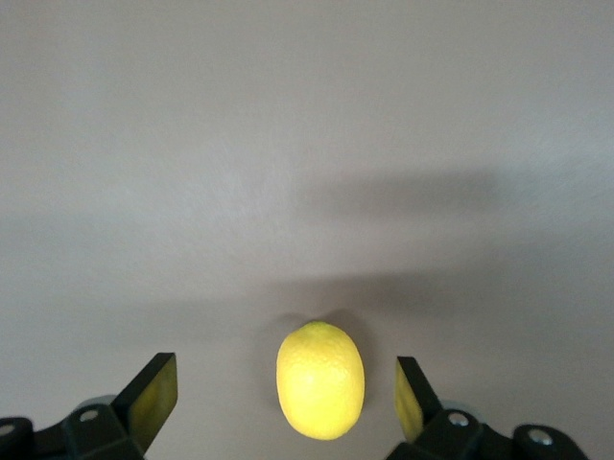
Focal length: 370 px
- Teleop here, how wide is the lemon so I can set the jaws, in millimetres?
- 57 millimetres
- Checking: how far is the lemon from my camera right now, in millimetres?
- 229 millimetres
